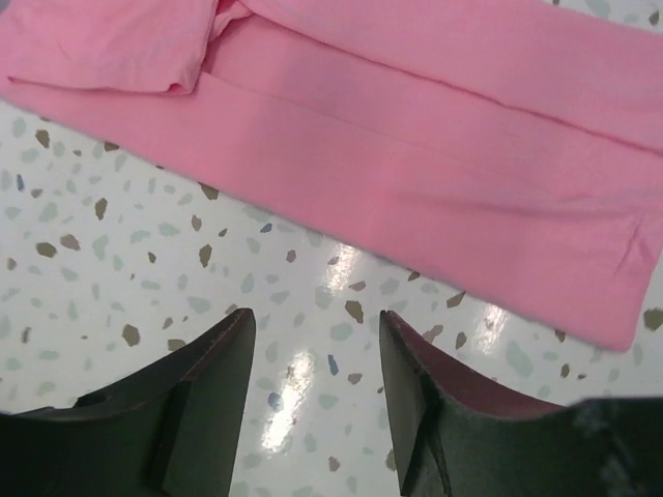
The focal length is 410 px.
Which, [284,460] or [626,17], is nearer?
[284,460]

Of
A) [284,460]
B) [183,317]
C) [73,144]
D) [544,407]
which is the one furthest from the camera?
[73,144]

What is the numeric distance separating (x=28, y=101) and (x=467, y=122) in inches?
15.69

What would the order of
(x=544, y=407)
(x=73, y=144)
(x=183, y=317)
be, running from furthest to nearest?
(x=73, y=144) > (x=183, y=317) > (x=544, y=407)

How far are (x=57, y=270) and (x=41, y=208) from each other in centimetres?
6.0

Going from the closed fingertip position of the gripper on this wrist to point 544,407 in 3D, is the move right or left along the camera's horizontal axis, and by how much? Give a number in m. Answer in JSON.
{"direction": "right", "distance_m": 0.043}

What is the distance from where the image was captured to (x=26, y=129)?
0.372m

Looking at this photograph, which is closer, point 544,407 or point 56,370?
point 544,407

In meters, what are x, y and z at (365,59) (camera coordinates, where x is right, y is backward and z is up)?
(0.024, -0.352, 0.168)

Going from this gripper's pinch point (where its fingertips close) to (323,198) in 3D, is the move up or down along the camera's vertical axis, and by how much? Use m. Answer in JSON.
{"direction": "up", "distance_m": 0.069}

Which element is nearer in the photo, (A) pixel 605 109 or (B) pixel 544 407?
(B) pixel 544 407

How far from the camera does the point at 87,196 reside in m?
0.357

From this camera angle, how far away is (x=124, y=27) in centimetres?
37.1

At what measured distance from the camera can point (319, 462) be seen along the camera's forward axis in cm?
31.0

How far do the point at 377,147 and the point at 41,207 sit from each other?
30.4 cm

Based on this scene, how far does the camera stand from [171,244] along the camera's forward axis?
344mm

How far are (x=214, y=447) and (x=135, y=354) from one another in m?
0.274

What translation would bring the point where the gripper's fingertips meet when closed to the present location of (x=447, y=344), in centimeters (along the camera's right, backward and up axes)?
(9.3, -16.5, -4.8)

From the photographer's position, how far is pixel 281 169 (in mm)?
342

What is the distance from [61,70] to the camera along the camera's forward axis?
369 millimetres

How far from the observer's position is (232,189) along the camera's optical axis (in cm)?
34.4

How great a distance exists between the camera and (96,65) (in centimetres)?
36.6

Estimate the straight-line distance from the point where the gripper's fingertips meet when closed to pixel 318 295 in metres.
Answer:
0.180

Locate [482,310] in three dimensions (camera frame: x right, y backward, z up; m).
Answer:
(0.113, -0.315, -0.046)

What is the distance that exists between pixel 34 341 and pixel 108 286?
0.259ft

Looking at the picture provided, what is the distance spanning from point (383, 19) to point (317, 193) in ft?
0.551

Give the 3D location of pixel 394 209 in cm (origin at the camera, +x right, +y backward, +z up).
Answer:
(4.6, -33.0, 3.4)
